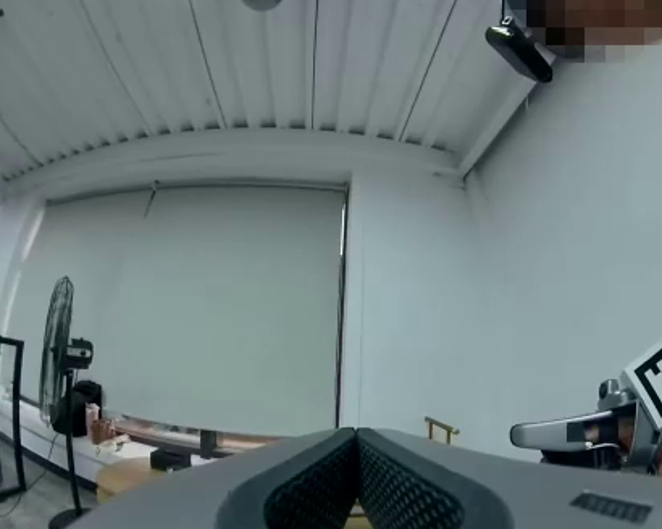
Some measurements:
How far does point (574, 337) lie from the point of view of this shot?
I'd estimate 837 millimeters.
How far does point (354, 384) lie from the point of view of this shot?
I'd estimate 1280 millimeters.
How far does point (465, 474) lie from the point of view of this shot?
I'd estimate 49 millimeters.
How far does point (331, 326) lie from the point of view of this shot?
I'd estimate 1588 millimeters.
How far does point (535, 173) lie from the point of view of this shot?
I'd estimate 1234 millimeters.
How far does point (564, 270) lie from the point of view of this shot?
I'd estimate 975 millimeters.
